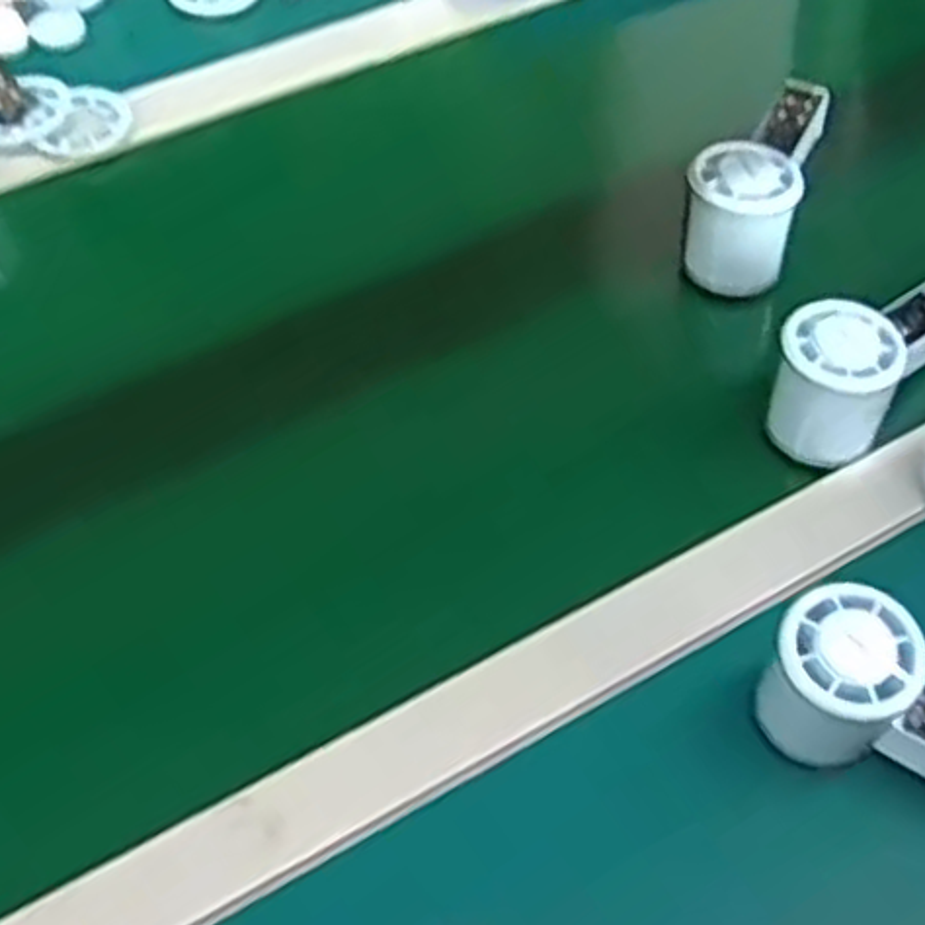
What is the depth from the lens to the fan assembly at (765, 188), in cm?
68.5
